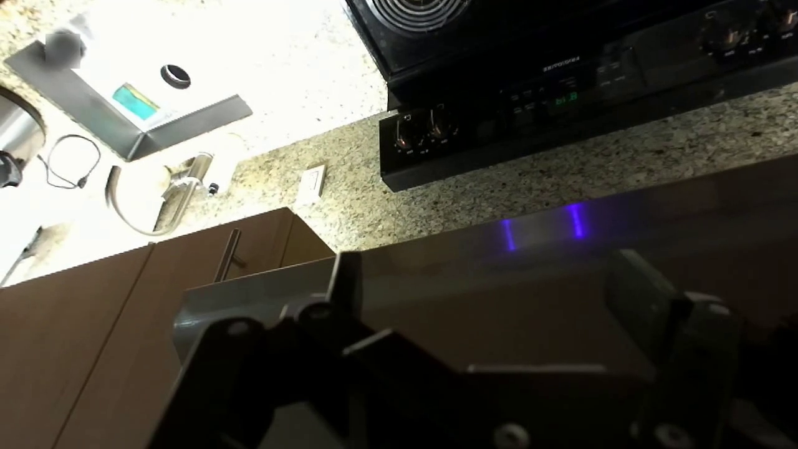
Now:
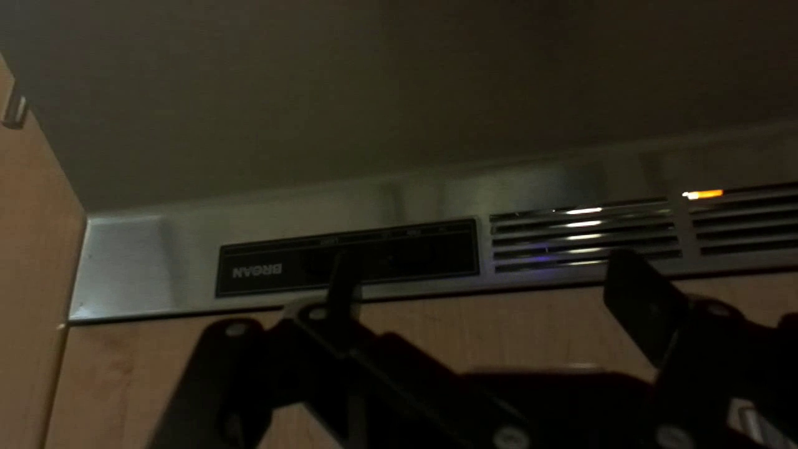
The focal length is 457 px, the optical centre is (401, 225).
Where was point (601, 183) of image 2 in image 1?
out of view
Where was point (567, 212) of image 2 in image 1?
out of view
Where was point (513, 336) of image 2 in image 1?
out of view
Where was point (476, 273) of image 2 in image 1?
out of view
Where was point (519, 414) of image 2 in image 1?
on the gripper
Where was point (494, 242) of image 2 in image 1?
out of view
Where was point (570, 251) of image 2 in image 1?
out of view
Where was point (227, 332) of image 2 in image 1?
on the gripper
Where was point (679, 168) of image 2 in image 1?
out of view
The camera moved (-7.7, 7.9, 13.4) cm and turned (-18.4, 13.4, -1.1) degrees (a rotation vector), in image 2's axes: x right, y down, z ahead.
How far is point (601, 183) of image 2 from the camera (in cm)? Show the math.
In image 1: out of view, so can't triangulate
Depth by eye ≈ 21.9 cm
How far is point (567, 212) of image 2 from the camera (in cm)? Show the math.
In image 1: out of view, so can't triangulate
Depth by eye ≈ 21.9 cm
